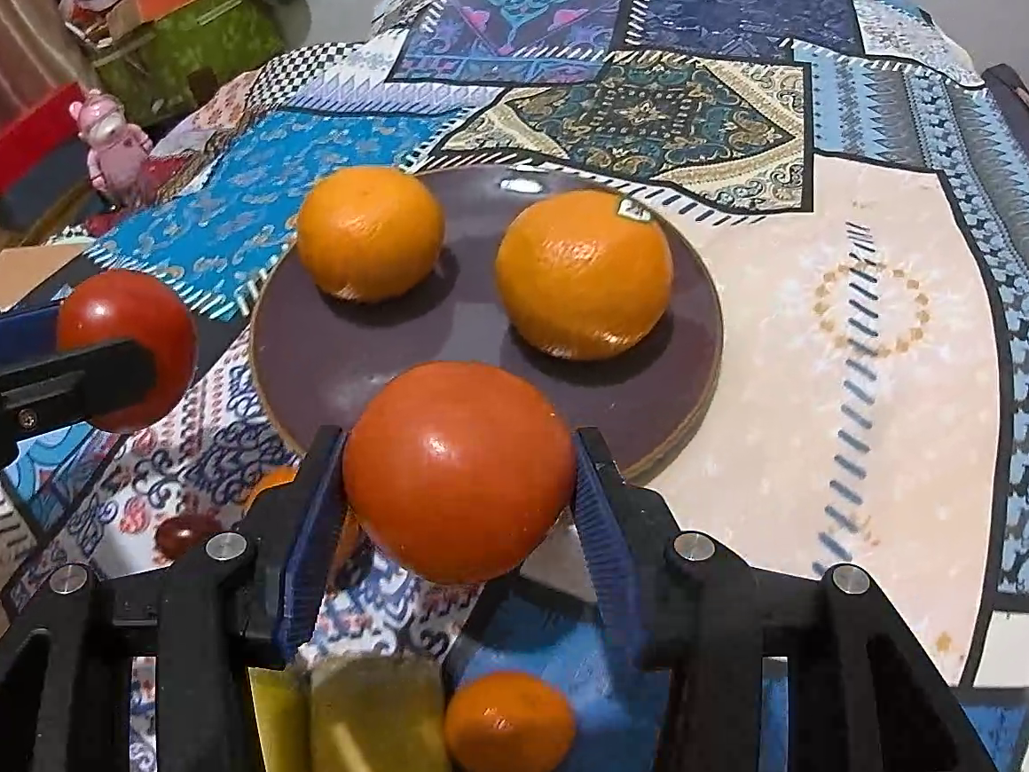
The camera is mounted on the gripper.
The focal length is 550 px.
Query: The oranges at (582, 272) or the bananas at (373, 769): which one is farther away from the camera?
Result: Farther: the oranges
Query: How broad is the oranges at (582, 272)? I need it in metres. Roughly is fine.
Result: About 0.06m across.
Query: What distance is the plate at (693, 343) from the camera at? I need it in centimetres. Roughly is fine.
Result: Somewhere near 20cm.
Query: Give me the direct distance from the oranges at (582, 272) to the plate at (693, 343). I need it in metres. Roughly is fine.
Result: About 0.06m, straight-line.
